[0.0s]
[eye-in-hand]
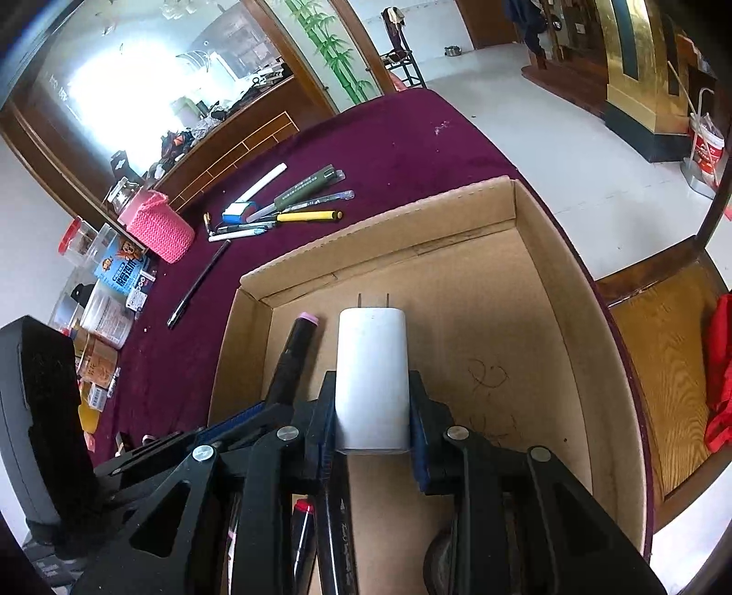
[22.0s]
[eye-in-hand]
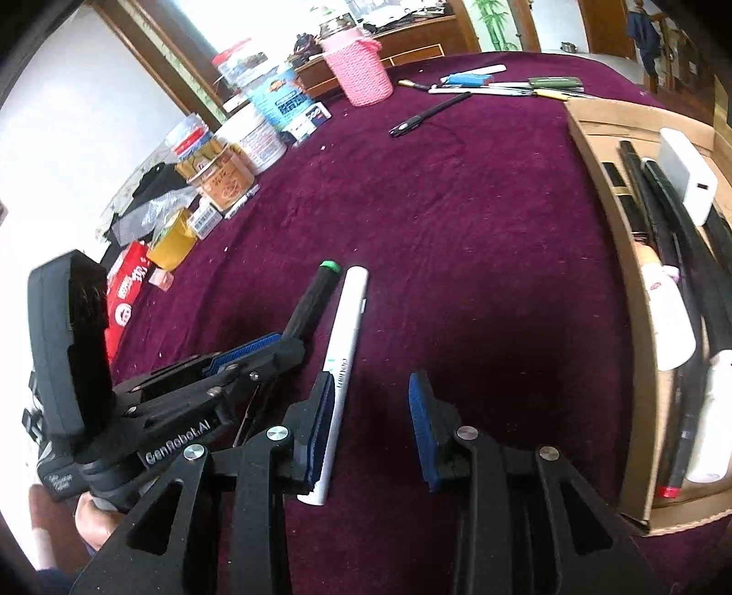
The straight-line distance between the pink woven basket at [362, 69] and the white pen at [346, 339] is forty-two centimetres.
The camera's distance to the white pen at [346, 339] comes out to sixteen centimetres.
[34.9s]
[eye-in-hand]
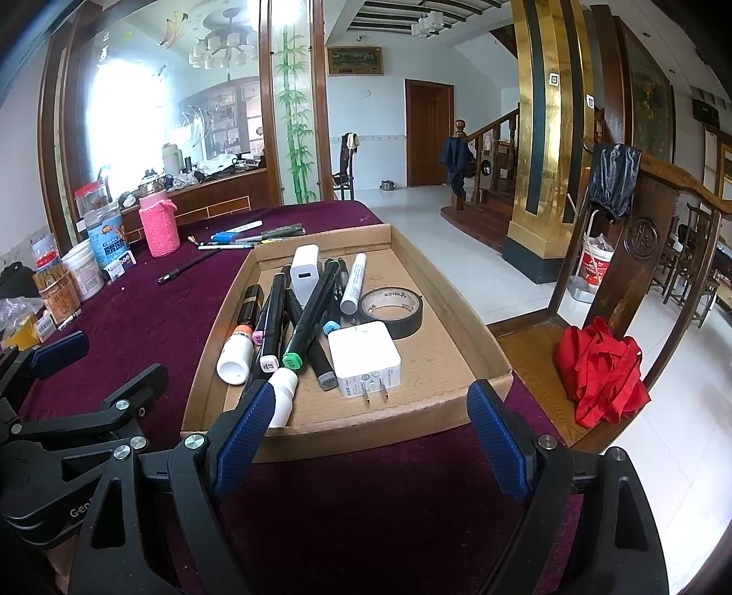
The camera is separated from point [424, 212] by three hundred thirty-two centimetres.
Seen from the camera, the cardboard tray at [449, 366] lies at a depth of twenty centimetres.
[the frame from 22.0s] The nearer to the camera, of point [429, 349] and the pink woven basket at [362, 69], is point [429, 349].
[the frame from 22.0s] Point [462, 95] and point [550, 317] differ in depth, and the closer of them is point [550, 317].
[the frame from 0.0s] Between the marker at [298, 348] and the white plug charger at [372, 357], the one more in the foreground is the white plug charger.
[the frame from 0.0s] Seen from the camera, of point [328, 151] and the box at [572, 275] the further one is point [328, 151].
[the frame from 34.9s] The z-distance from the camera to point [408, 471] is fourteen centimetres.
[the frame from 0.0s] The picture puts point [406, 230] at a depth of sixteen centimetres.
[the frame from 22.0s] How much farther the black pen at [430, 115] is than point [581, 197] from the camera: thirteen centimetres.
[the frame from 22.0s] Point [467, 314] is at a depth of fourteen centimetres.
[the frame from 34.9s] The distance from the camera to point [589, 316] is fifty-three centimetres.
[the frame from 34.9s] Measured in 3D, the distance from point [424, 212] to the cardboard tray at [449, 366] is three hundred forty-two centimetres.
